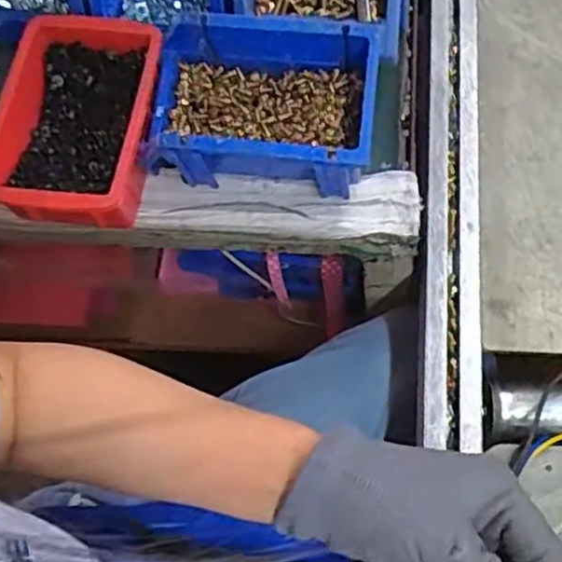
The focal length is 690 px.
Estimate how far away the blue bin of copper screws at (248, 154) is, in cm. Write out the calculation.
Edges: (152, 110), (375, 108)
Real span ≈ 15.5 cm
Apparent span = √((375 − 152)² + (110 − 108)²) = 223 px
Depth = focal length × real span ÷ apparent span = 690 × 15.5 ÷ 223 = 48.0 cm
